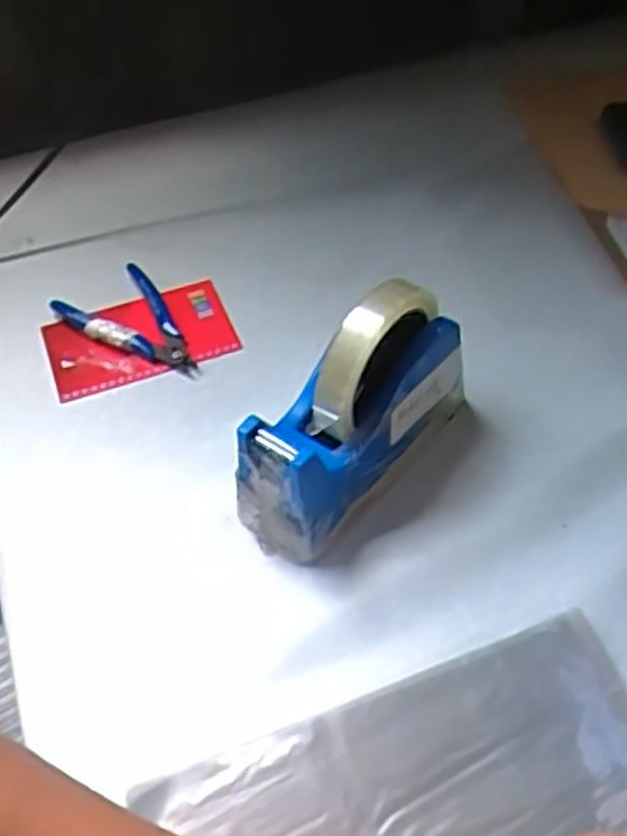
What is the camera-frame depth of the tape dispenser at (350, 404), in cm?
47.6
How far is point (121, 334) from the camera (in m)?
0.583
